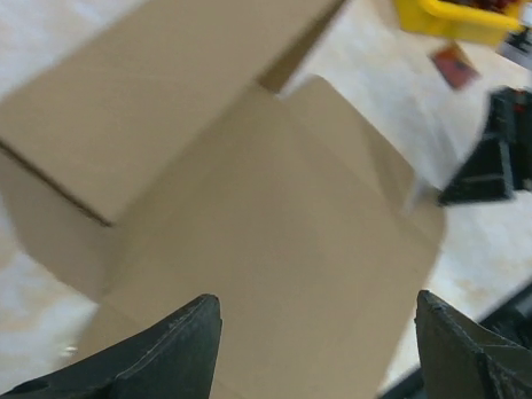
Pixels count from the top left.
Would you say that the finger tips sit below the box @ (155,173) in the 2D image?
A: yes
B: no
A
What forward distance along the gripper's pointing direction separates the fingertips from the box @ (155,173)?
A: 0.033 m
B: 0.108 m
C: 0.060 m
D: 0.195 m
C
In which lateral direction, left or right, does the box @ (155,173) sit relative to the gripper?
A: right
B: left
B
